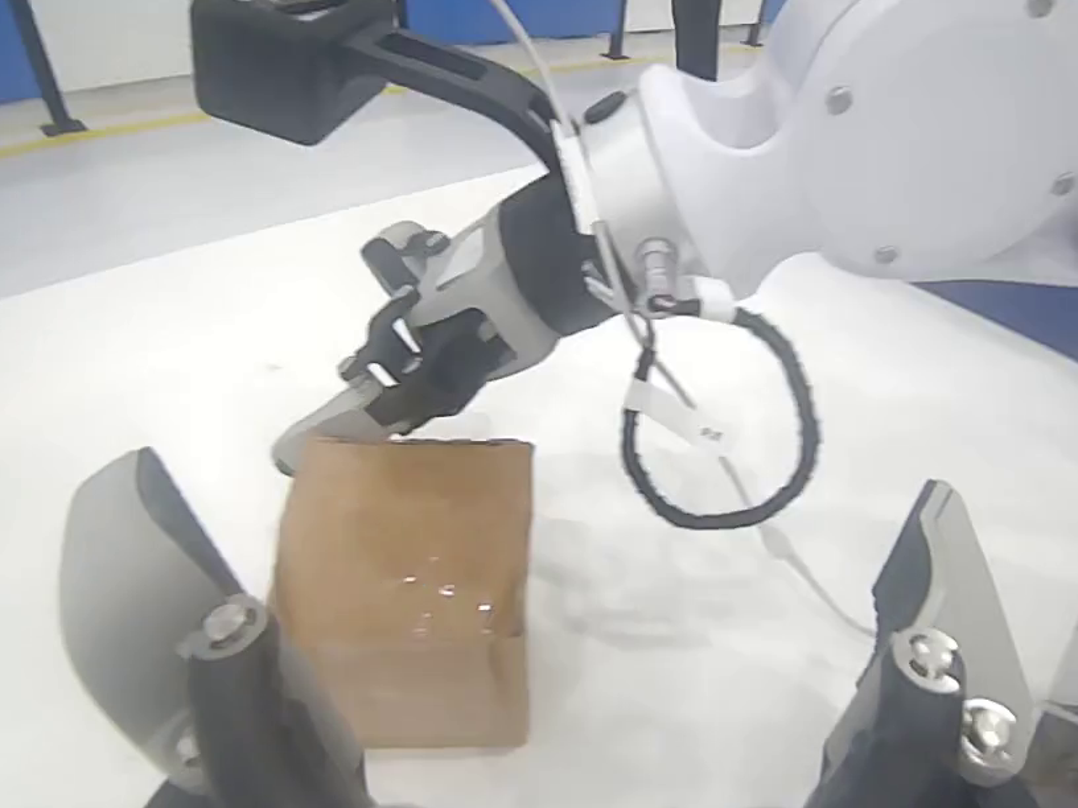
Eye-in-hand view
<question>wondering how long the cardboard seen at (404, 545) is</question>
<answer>10.6 centimeters end to end.</answer>
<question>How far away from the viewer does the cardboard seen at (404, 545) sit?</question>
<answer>19.1 centimeters or so.</answer>
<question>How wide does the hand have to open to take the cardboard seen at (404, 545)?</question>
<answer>About 7.2 centimeters.</answer>
